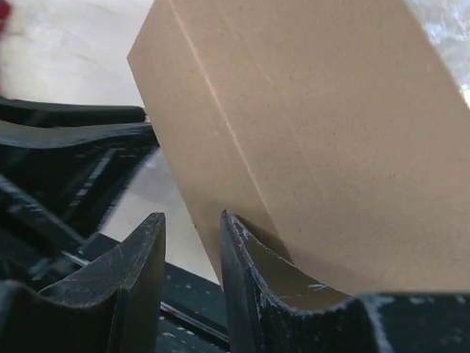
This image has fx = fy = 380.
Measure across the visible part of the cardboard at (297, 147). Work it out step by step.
Actual size ≈ 12.5 cm
Edge pixels: (182, 194), (455, 85)
Apparent size = √((455 − 182)² + (194 − 85)²) = 294 px
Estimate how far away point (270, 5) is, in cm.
15.1
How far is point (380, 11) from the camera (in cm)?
15.7
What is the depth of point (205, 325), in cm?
26.4
